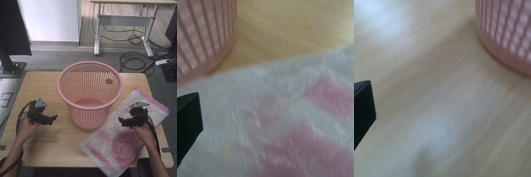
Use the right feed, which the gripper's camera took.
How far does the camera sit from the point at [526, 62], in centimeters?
about 17.3 cm
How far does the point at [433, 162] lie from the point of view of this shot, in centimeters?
about 15.5 cm
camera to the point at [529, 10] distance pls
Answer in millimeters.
about 133 mm
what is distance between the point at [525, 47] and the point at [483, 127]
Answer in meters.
about 0.092 m
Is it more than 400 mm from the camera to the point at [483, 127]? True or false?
false
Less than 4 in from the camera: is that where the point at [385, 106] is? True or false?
false
